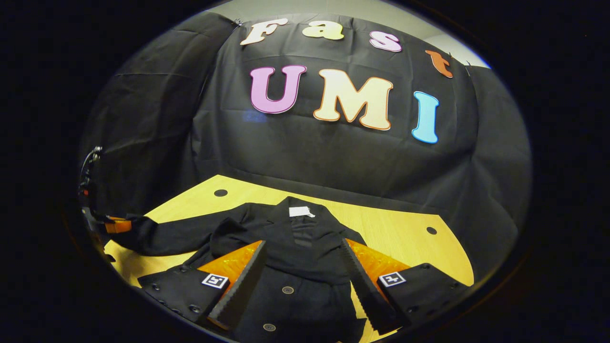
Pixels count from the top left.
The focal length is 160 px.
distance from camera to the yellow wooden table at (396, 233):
431 mm
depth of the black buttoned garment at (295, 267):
283 mm
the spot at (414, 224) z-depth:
482 mm
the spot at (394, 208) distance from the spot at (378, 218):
361 mm
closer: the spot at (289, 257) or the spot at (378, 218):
the spot at (289, 257)
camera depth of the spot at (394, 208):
773 mm
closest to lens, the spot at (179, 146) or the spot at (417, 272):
the spot at (417, 272)
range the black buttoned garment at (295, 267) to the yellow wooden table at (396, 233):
358 mm
